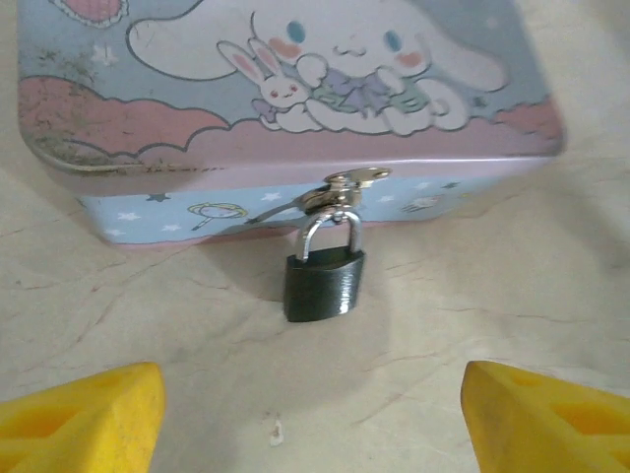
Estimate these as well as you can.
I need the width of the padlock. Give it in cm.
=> ~3.0cm
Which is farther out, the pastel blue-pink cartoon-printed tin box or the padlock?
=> the padlock
